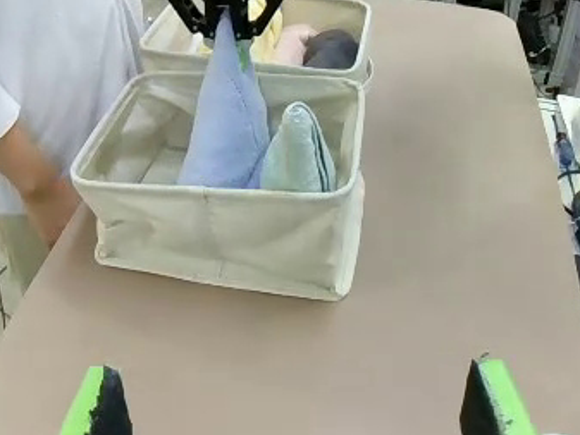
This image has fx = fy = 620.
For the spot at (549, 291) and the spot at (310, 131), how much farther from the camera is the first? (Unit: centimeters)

about 12 cm

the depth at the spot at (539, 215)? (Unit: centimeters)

about 74 cm

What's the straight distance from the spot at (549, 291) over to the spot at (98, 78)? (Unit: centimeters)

about 62 cm

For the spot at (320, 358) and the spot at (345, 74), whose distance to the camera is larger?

the spot at (345, 74)

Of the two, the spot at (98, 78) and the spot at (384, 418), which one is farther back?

the spot at (98, 78)

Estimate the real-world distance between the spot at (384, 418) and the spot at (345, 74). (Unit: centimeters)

about 39 cm

